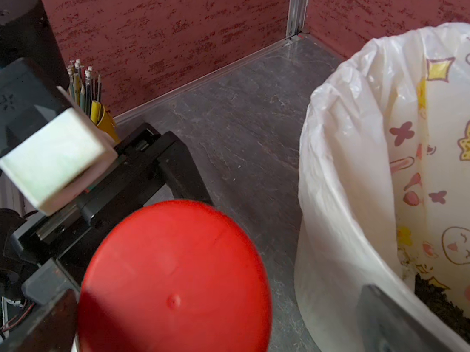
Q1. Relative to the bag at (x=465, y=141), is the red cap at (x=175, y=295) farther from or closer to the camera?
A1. closer

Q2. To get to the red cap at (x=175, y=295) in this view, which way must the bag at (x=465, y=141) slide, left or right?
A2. left

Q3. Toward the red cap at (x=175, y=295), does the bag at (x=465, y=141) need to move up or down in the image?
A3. down

